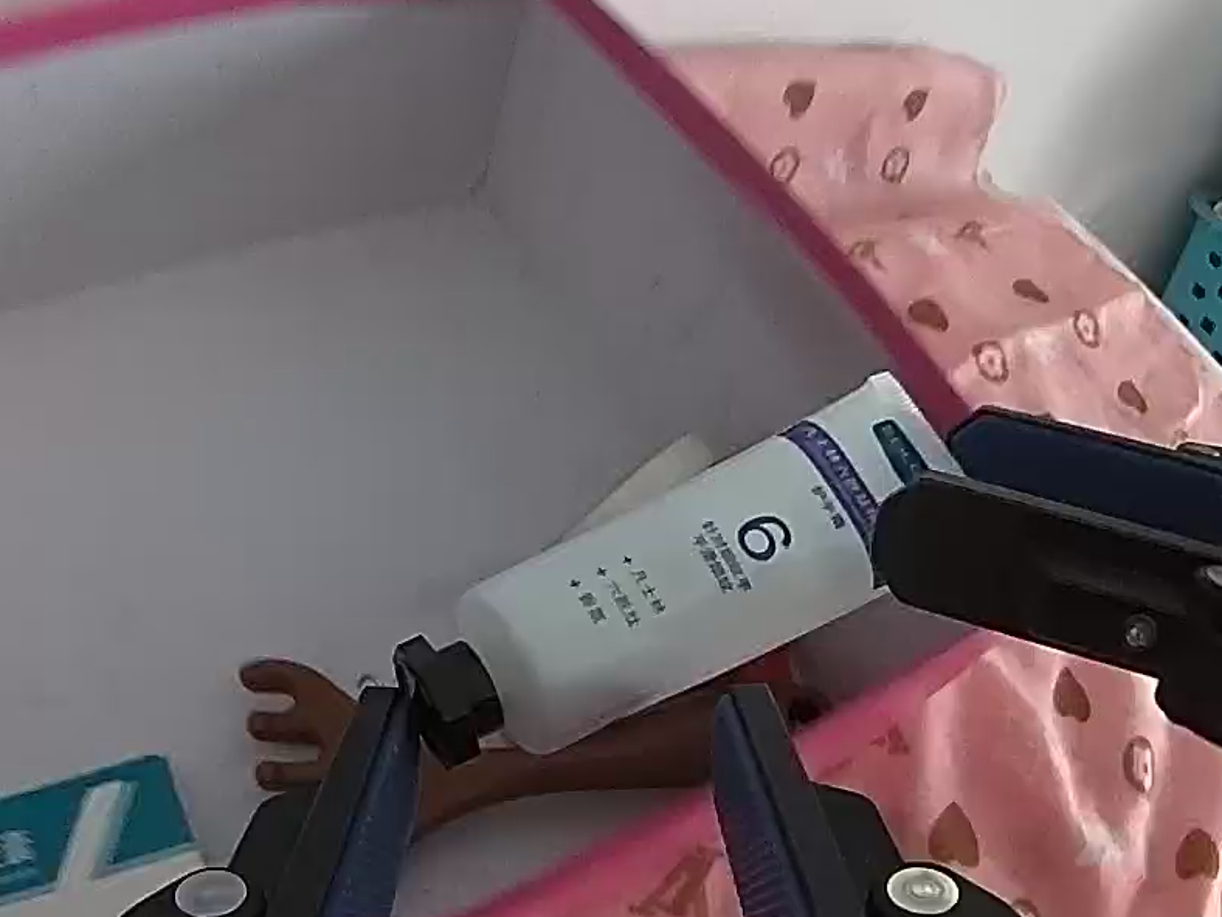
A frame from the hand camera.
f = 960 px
> Would a 0.47 inches slot accommodate the white tube widthwise?
Nope
> camera to the white tube distance pls
5.0 inches
> What's the distance between the white tube seen at (661, 573) and the pink cloth seen at (1080, 340)?
13.9 inches
